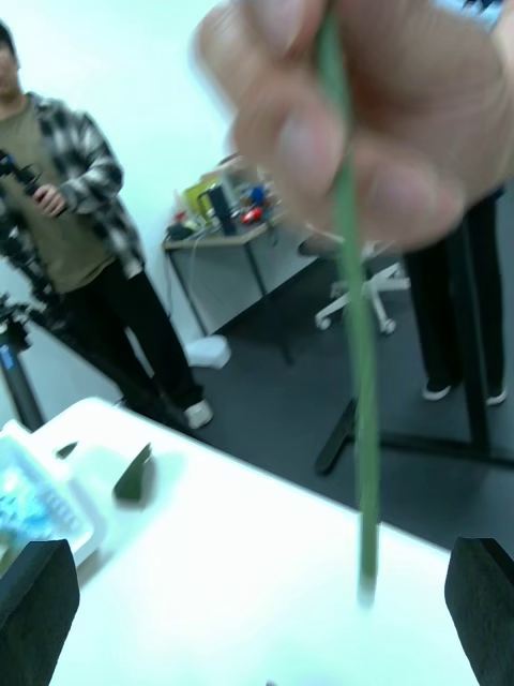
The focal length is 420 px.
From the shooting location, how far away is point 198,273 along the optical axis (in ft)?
8.748

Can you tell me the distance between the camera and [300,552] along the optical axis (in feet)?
1.453

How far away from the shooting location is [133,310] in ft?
5.624

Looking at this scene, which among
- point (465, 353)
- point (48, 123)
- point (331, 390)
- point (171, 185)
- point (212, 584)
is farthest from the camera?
point (171, 185)

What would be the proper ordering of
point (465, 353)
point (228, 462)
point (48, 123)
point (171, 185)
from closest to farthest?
point (228, 462) → point (465, 353) → point (48, 123) → point (171, 185)

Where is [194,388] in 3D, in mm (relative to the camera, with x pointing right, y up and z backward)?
(-274, -211, -2023)

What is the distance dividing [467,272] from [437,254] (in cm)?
34.9

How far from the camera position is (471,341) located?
1.089 metres

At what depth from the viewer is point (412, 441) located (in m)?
1.453

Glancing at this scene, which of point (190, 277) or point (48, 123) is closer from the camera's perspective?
point (48, 123)

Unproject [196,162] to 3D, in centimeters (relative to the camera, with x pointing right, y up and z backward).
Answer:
(-33.4, 110.2, -253.9)

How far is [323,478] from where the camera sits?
1470mm

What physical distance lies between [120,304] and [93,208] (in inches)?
16.18

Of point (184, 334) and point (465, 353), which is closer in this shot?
point (465, 353)

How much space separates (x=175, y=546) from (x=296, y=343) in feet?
6.219

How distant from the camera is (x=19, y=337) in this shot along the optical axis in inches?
44.36

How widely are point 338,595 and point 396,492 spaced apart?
1039 millimetres

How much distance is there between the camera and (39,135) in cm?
133.8

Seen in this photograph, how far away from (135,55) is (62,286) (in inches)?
57.29

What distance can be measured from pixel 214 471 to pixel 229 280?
2.308 meters

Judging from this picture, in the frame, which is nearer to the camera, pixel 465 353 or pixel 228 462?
pixel 228 462

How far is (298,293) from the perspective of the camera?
2.956 metres

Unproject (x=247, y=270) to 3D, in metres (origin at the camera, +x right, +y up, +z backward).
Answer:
(-0.025, 0.507, -2.899)
